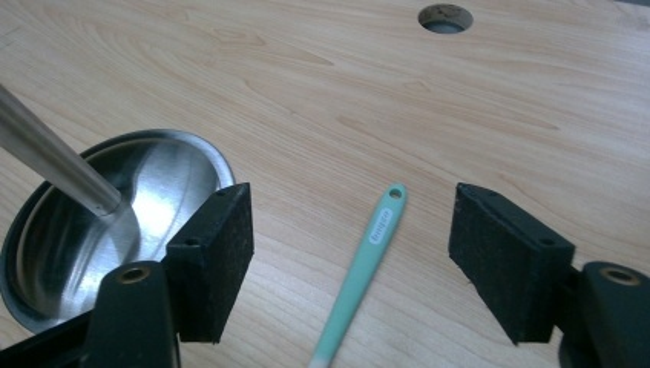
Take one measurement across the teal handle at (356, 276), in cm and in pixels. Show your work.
Real span ≈ 1.4 cm
Opposite edges: (346, 272), (370, 282)
Apparent span = sqrt((370 - 346)^2 + (282 - 272)^2) = 26 px
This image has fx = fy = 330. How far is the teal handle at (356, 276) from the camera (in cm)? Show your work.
Distance from the camera = focal length * real span / apparent span = 330 * 1.4 / 26 = 17.8 cm
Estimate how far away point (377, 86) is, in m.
0.263
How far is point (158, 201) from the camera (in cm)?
21.8
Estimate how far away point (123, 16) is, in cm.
35.3
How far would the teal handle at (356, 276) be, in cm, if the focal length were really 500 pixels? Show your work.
Distance from the camera = focal length * real span / apparent span = 500 * 1.4 / 26 = 26.9 cm
